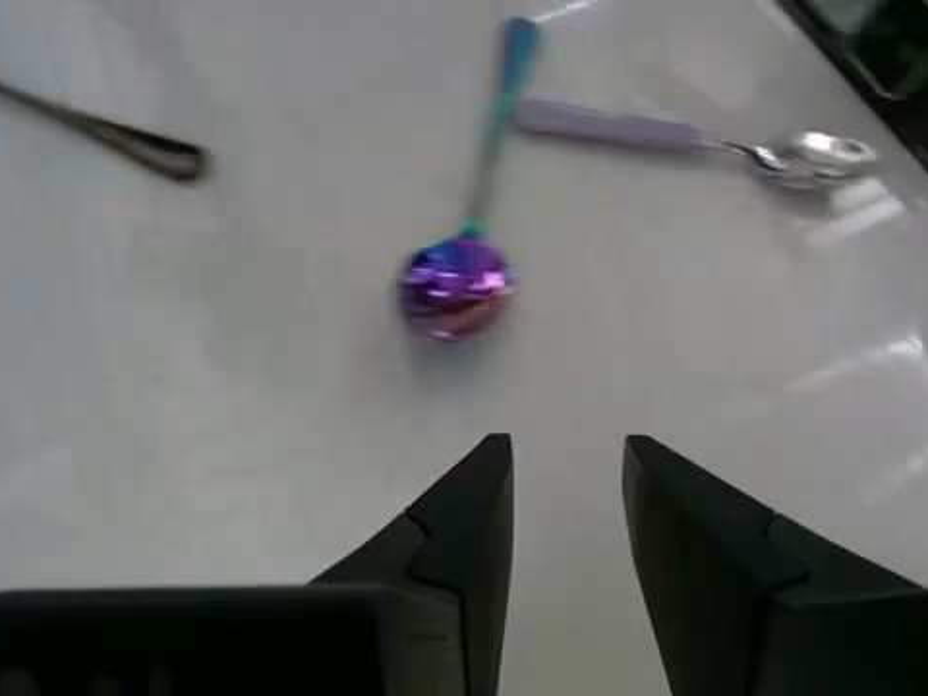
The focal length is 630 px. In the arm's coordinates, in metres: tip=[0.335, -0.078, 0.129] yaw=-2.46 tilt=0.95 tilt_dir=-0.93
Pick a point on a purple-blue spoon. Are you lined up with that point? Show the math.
Purple-blue spoon: at (457, 290)
Spot straight below the gripper: (523, 614)
Gap right in the picture ≈ -0.025 m
Gap up in the picture ≈ 0.100 m
Picture right, in the arm's axes = (cos(yaw), sin(yaw)) = (cos(-2.46), sin(-2.46)) = (-0.777, -0.630)
Picture up, in the arm's axes = (-sin(yaw), cos(yaw)) = (0.630, -0.777)
Move = gap right * picture right + gap up * picture up = -0.025 * (-0.777, -0.630) + 0.100 * (0.630, -0.777) = (0.082, -0.062) m
New position = tip + move = (0.335, -0.078) + (0.082, -0.062) = (0.417, -0.140) m
Length of the move = sqrt(0.082^2 + (-0.062)^2) = 0.103 m
Lined up (within 0.02 m)? 0.103 >= 0.02, so no
